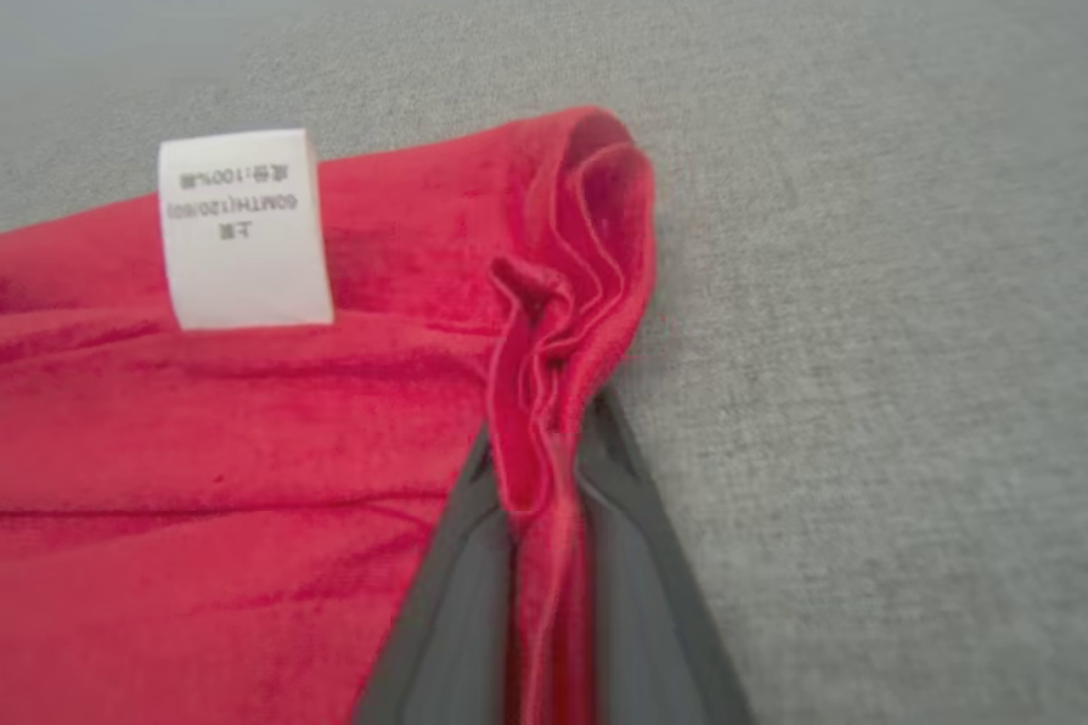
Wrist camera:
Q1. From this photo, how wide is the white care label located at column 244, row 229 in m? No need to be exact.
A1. 0.03

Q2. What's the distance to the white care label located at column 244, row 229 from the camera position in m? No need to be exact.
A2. 0.10

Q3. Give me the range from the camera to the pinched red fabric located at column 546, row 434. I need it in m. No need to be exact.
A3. 0.08

